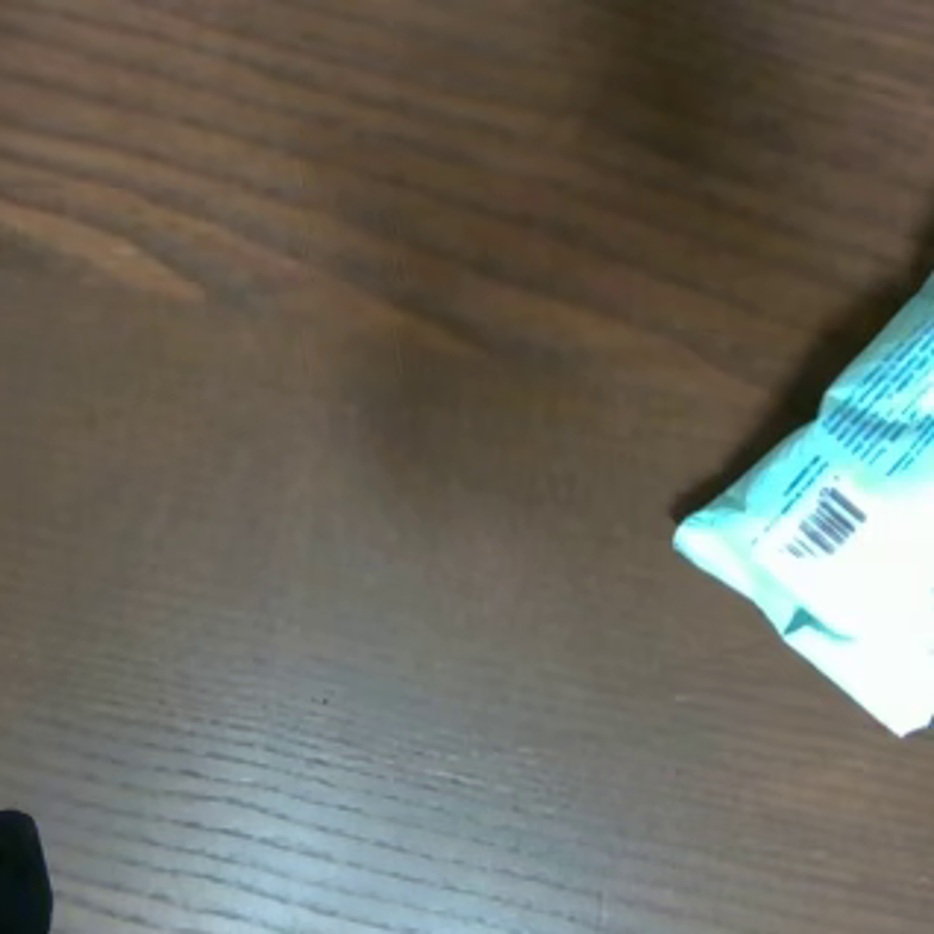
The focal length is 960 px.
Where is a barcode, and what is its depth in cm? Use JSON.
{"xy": [835, 515], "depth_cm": 24.0}
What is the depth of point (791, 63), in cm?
26.7
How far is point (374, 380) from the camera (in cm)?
26.1
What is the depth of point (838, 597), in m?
0.24
